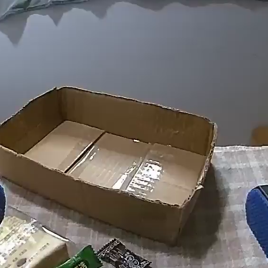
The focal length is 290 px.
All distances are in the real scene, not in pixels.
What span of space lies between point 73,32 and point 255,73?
54.2cm

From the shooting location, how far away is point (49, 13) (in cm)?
70.5

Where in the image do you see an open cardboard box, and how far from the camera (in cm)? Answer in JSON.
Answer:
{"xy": [103, 163], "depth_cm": 39.4}

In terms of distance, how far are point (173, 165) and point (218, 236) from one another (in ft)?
0.393

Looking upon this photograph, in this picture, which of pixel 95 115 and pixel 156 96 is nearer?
pixel 95 115

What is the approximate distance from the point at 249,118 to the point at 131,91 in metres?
0.398

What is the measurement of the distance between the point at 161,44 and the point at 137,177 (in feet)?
1.615

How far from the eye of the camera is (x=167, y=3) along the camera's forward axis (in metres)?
0.701

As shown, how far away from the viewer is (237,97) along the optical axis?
2.810 ft

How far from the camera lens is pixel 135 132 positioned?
0.435 metres

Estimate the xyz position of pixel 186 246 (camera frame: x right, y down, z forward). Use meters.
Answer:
(0.055, 0.119, 0.289)

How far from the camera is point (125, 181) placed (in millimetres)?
365

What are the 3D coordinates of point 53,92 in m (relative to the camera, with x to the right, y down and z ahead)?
(-0.126, -0.064, 0.446)

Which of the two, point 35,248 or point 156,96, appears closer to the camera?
point 35,248

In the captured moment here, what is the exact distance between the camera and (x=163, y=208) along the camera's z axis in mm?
259

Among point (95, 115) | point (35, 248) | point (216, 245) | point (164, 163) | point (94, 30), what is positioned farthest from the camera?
point (94, 30)

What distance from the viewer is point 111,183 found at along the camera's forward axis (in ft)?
1.188

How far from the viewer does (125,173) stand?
378mm
